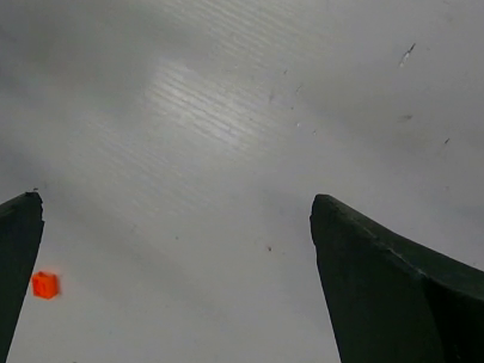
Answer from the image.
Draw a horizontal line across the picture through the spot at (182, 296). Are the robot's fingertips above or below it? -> above
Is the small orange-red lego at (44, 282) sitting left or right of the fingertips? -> left
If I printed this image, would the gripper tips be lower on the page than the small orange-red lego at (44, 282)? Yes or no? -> no
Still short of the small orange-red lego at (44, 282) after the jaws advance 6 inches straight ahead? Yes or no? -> no
